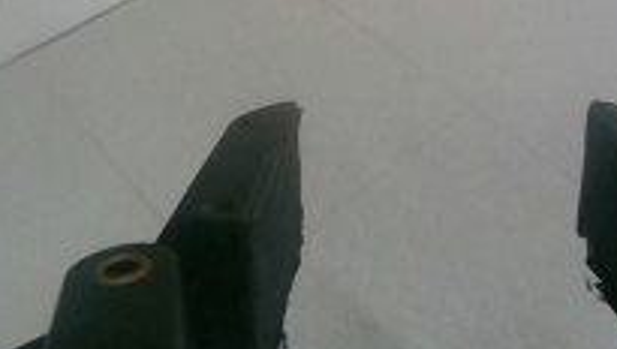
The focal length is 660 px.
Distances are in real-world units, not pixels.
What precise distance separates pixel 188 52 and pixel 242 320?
0.502ft

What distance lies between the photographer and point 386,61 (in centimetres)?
21.0

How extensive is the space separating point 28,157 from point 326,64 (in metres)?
0.090

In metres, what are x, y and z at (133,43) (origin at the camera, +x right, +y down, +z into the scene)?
(-0.056, -0.043, 0.219)

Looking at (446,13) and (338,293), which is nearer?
(338,293)

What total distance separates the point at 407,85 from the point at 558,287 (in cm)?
7.7

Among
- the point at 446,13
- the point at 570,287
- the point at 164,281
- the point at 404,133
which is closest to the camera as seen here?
the point at 164,281

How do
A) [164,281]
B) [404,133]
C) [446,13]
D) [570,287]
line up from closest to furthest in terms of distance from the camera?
[164,281] < [570,287] < [404,133] < [446,13]

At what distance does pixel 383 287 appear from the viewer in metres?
0.163

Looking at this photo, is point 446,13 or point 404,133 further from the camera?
point 446,13

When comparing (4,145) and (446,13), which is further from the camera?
(446,13)

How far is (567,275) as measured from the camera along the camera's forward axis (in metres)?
0.162

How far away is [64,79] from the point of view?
8.27 inches

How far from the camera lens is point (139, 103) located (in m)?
0.203

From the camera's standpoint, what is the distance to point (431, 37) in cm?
21.6

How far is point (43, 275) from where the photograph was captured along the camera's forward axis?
17.0 centimetres

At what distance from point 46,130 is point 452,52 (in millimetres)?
126

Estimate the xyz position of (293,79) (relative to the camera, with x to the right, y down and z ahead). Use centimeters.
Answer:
(-0.4, -3.0, 20.6)

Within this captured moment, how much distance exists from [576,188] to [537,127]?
0.076ft

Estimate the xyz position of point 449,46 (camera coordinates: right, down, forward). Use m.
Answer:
(0.048, -0.043, 0.213)

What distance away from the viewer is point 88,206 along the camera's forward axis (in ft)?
0.594

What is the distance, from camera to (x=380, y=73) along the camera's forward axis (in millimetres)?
207
